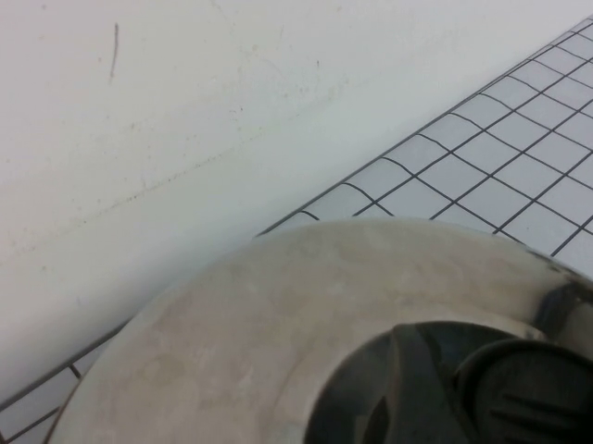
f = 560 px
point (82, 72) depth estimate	26.5 centimeters
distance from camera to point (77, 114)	27.5 centimeters
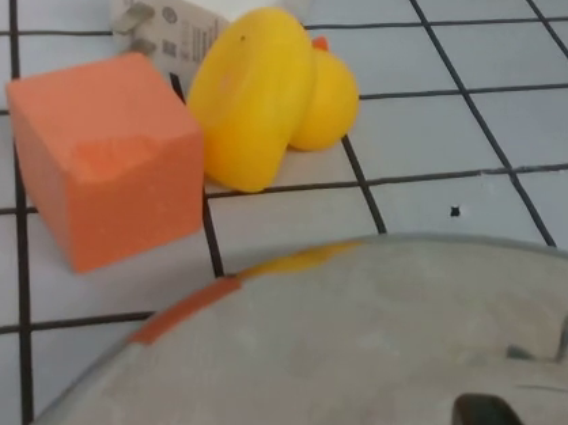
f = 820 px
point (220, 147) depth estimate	21.9 centimeters
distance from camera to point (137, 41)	26.6 centimeters
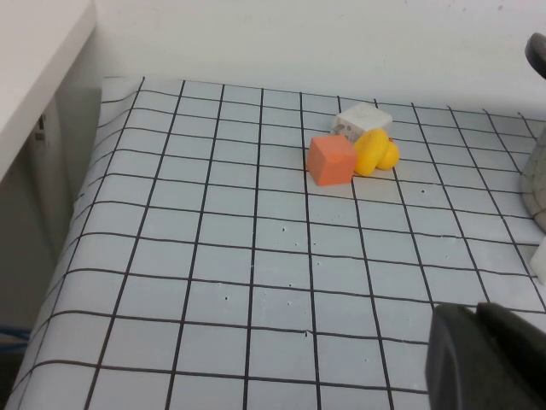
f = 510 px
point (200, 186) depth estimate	48.4 centimeters
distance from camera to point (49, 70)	49.0 centimeters
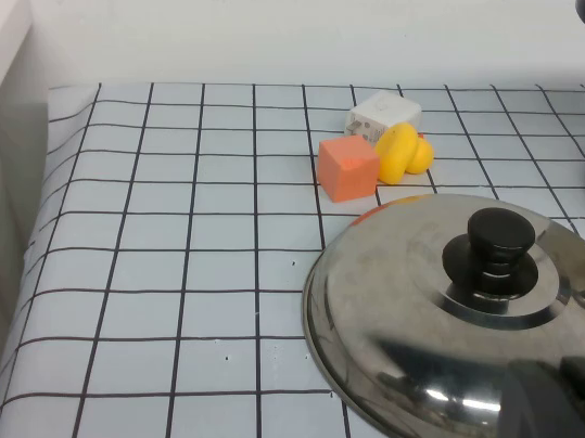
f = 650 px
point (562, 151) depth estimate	58.7 centimeters
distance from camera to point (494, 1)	64.5 centimeters
